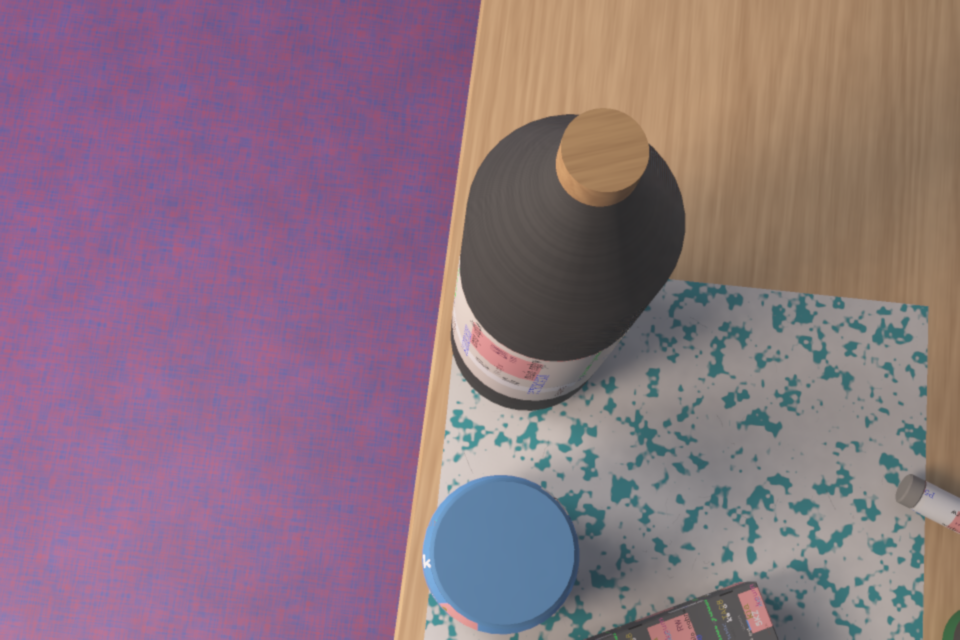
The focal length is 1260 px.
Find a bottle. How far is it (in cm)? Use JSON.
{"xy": [560, 254], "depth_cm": 46.3}
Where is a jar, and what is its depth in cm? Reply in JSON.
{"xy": [500, 554], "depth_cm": 59.8}
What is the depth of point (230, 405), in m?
1.331
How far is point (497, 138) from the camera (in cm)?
75.3
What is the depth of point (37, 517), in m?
1.296
